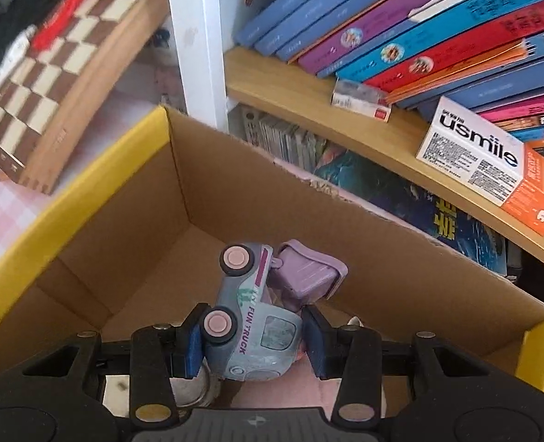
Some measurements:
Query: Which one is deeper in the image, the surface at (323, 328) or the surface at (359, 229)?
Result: the surface at (359, 229)
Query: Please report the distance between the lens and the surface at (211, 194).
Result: 21.6cm
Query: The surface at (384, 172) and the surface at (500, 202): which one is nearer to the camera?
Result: the surface at (500, 202)
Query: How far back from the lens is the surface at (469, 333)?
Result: 16.0cm
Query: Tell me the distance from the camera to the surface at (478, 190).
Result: 25.5cm
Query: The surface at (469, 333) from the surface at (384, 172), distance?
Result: 24.1cm
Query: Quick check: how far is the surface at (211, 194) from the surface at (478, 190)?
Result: 21.6cm
